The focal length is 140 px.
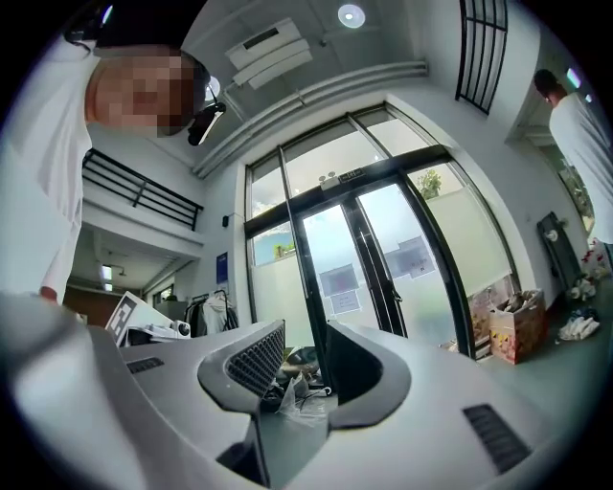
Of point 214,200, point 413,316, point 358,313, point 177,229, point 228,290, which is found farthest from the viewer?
point 214,200

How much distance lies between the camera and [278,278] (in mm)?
2016

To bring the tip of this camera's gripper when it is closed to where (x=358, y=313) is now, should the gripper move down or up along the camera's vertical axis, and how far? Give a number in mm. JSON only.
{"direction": "down", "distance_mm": 655}

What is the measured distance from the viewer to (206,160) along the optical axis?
2587mm

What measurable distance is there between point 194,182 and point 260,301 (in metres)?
3.280

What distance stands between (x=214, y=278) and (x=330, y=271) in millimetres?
1928

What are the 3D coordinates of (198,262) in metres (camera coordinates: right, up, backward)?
(-2.200, -0.301, -2.558)

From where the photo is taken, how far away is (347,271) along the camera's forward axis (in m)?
1.603

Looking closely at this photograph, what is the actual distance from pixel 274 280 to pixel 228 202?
5.864 ft

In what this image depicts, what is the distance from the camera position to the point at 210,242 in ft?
8.187

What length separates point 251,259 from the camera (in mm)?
2301

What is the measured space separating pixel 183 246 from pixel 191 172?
194.0cm

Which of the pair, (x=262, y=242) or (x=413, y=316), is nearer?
(x=413, y=316)

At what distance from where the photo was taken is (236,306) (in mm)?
1751

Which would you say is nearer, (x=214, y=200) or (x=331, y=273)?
(x=331, y=273)

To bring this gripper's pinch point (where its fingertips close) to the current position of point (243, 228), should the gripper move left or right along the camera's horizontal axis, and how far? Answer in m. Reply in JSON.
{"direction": "left", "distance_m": 1.119}

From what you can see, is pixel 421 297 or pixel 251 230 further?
pixel 251 230

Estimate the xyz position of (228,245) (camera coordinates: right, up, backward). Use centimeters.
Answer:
(-127.5, 4.1, -220.1)

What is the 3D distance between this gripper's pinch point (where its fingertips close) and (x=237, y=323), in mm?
1907

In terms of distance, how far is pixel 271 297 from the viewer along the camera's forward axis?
1.982 metres

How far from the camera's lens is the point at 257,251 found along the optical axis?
7.666ft

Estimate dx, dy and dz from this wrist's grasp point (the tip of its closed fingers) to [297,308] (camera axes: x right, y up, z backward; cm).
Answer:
(-11.1, -72.9, -167.7)

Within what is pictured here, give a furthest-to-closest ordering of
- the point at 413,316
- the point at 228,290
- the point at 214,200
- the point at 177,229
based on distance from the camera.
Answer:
1. the point at 214,200
2. the point at 177,229
3. the point at 228,290
4. the point at 413,316

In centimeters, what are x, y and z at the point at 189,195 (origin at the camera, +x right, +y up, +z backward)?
(-275.7, 123.1, -275.3)

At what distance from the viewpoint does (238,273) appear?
78.27 inches

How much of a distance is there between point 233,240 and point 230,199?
95.5 centimetres

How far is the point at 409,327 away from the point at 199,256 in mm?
3442
